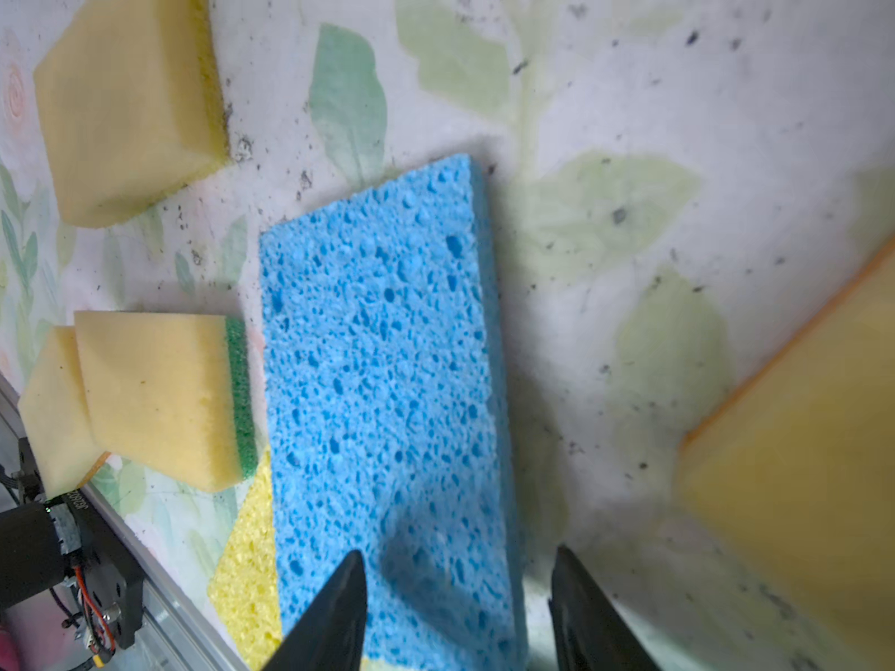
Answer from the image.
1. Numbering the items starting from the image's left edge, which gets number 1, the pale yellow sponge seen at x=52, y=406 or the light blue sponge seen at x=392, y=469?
The pale yellow sponge
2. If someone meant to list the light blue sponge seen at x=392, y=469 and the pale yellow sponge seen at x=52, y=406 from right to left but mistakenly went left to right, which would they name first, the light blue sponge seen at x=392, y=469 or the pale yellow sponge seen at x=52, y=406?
The pale yellow sponge
